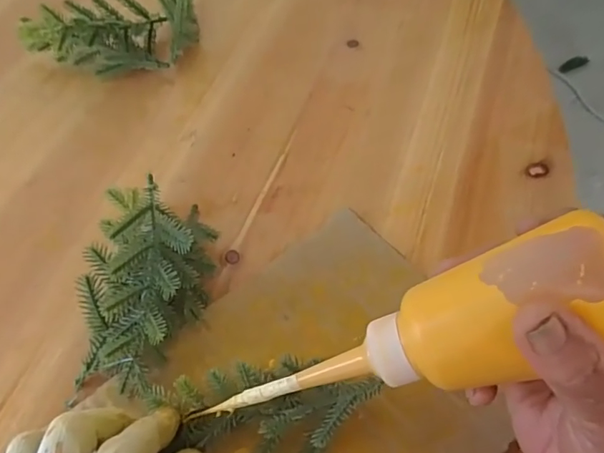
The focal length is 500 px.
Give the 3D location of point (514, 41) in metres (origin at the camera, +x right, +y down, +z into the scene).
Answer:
(0.191, -0.167, 0.456)

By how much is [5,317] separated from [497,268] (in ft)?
0.946

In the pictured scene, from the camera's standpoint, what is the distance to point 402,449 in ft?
0.854

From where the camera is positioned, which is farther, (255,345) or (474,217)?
(474,217)

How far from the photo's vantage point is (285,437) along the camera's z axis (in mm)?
262

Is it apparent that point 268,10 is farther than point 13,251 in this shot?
Yes

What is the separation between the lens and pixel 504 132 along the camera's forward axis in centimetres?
39.6

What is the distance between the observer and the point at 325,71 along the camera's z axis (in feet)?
1.428

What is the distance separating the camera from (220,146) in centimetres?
38.7

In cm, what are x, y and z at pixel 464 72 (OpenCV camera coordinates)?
(14.0, -13.2, 43.4)

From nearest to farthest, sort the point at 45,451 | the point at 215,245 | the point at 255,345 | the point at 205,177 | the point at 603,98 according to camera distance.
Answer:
the point at 45,451 < the point at 255,345 < the point at 215,245 < the point at 205,177 < the point at 603,98

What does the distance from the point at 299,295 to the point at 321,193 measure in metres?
0.086

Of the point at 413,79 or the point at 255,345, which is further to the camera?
the point at 413,79

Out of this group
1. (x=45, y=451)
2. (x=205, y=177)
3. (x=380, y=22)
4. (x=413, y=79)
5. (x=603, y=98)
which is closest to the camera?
(x=45, y=451)

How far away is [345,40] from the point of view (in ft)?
1.510

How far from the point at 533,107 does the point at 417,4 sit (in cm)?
16.3

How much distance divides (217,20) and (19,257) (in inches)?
11.26

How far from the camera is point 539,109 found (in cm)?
40.6

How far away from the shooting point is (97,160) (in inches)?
15.17

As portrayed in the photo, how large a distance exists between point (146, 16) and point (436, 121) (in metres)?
0.270

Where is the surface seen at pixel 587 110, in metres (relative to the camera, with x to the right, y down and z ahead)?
(0.809, -0.329, 1.441)

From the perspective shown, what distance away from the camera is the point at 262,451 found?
25.1 cm

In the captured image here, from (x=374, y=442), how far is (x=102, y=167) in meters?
0.276
